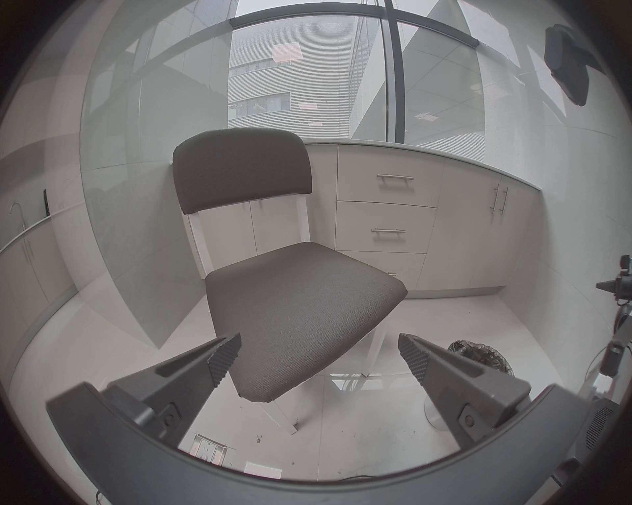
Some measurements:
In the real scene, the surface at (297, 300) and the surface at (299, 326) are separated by 6 cm, point to point.
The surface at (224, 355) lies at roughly 8 cm from the camera.
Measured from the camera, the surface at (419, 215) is 67 cm away.
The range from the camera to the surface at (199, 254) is 41 cm.
